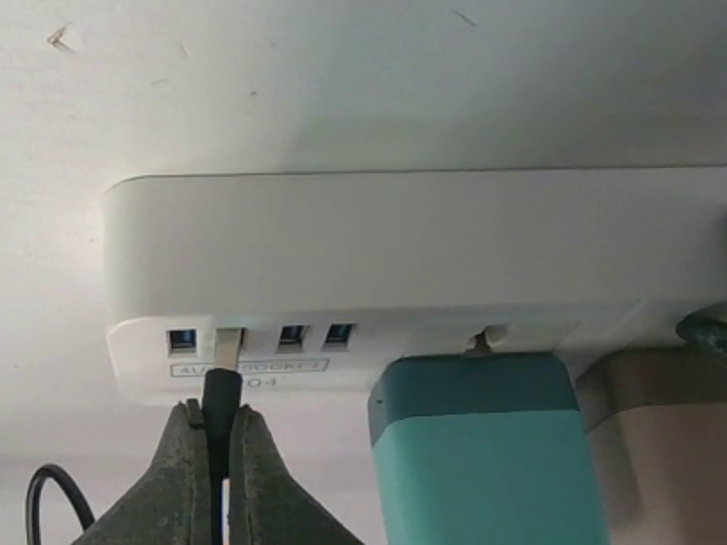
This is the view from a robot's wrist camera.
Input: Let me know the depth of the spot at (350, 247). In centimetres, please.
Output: 14.7
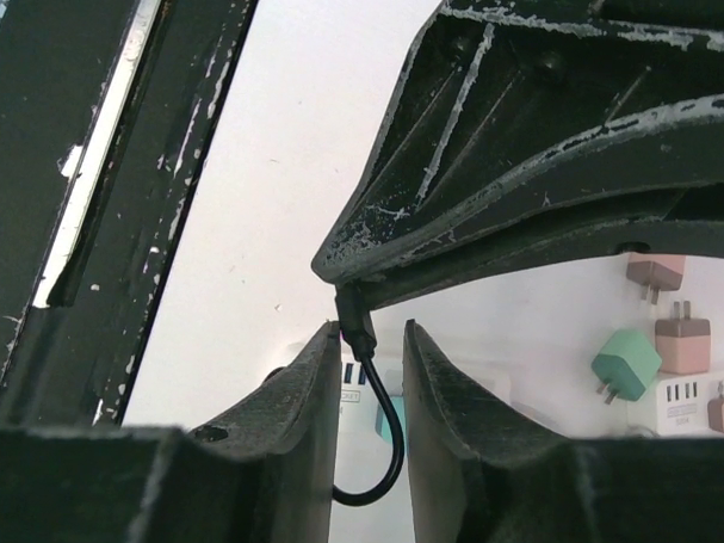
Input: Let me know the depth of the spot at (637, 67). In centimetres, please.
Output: 9.8
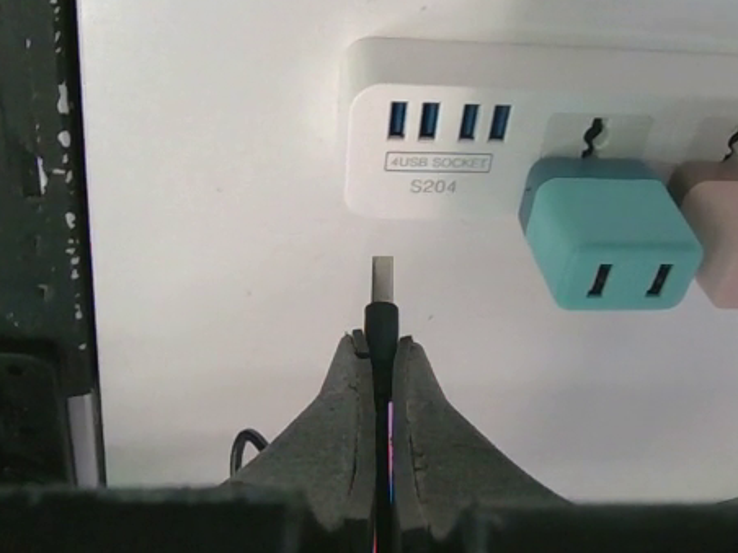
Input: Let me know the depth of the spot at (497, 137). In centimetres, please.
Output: 21.6
